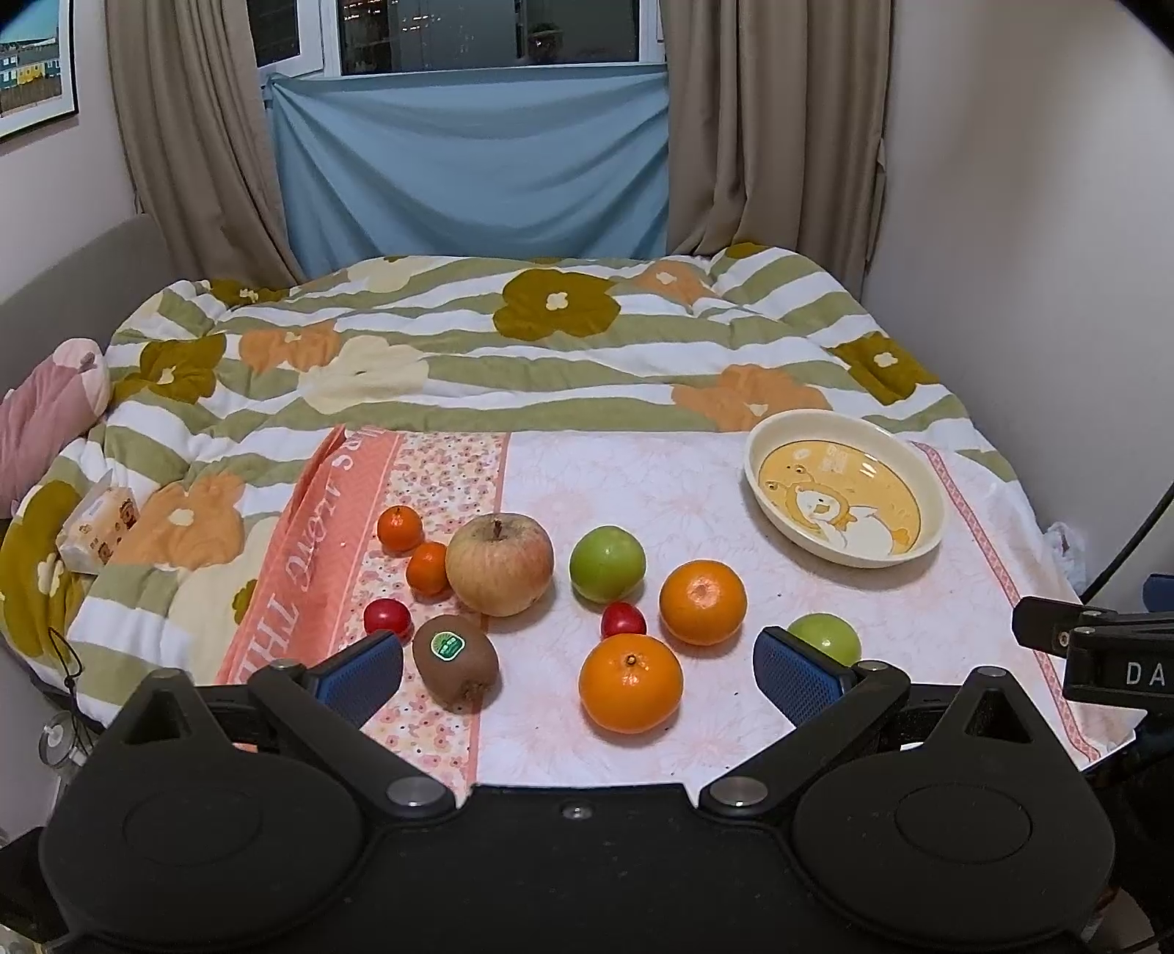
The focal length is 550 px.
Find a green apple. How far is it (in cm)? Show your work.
Pixel: (609, 564)
Edge pixels: (578, 593), (633, 537)
Size in pixels = sqrt((633 - 578)^2 + (593 - 537)^2) = 78 px
True size ≈ 5.4 cm
Depth = focal length * true size / size in pixels = 550 * 5.4 / 78 = 38.1 cm
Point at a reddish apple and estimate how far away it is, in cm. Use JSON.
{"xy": [385, 614], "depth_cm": 35.1}
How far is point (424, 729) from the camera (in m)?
0.316
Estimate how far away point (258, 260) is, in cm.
128.5
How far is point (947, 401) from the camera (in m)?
0.823
